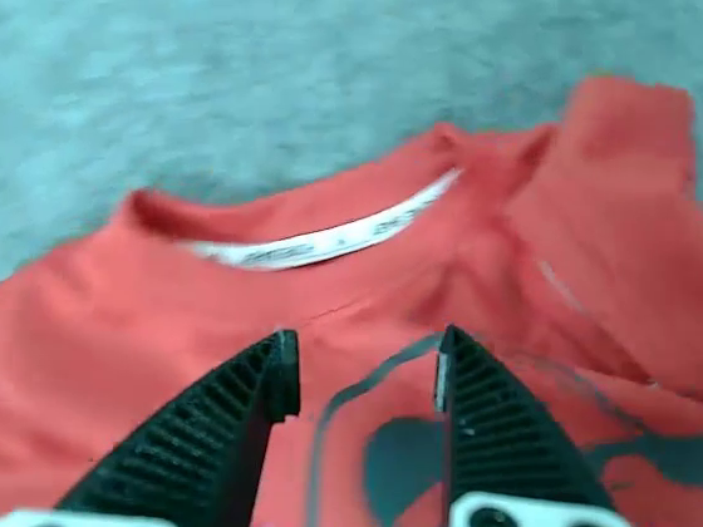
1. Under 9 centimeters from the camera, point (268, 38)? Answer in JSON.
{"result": false}
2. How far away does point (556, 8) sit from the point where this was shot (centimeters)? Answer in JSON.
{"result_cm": 19.9}
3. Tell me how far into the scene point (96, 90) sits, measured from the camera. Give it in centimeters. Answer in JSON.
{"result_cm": 20.4}
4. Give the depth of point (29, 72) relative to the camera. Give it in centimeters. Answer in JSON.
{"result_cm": 19.9}
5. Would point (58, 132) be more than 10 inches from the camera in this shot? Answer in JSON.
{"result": false}
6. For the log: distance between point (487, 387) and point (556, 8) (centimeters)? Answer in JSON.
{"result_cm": 15.0}
